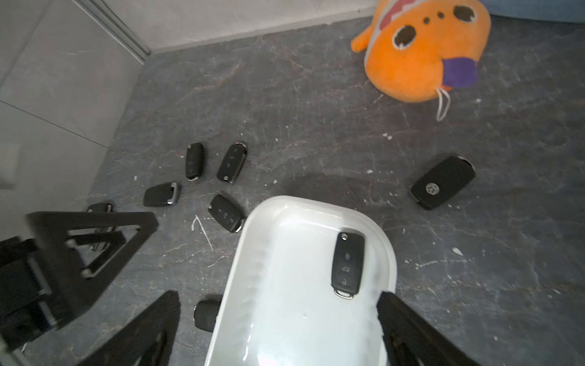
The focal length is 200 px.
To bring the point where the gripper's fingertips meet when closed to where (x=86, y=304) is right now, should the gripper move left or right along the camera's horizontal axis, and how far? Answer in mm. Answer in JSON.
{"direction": "left", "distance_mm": 128}

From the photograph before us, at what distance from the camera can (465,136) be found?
0.815 feet

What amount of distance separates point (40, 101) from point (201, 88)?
1.198 ft

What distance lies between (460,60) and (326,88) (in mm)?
171

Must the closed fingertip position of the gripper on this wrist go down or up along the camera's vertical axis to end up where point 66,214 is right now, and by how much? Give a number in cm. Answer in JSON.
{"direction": "up", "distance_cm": 3.0}

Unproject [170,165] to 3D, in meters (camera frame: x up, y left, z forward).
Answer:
(0.033, 0.225, 0.418)

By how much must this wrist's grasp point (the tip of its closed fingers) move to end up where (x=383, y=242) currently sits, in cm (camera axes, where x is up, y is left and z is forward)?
(-0.1, -9.6, 9.7)

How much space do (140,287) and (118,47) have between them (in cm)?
60.5

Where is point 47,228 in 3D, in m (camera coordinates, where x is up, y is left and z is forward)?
(-0.027, 0.148, 0.129)

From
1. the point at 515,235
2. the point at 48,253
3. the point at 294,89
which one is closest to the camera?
the point at 48,253

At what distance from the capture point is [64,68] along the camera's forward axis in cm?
48.9

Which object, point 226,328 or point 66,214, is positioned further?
point 226,328

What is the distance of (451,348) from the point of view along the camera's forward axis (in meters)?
0.06

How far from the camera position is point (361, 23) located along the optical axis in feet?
1.13

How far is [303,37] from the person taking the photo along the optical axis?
0.39 metres

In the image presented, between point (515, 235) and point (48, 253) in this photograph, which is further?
point (515, 235)

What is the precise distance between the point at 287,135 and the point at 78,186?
57.1 cm

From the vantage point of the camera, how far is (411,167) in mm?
260

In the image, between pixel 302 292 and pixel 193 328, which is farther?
pixel 193 328

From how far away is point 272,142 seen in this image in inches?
13.56

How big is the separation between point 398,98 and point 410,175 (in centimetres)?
9.1

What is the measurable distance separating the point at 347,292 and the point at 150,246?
1.143 feet

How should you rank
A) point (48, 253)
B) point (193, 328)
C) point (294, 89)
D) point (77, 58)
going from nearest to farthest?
point (48, 253), point (193, 328), point (294, 89), point (77, 58)

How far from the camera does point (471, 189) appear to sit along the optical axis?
0.762 ft

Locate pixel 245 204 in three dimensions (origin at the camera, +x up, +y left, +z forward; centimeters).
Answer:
(-3.2, 5.9, 33.1)

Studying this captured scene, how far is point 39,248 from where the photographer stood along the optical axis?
124 millimetres

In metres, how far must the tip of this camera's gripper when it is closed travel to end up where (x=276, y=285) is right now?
0.20
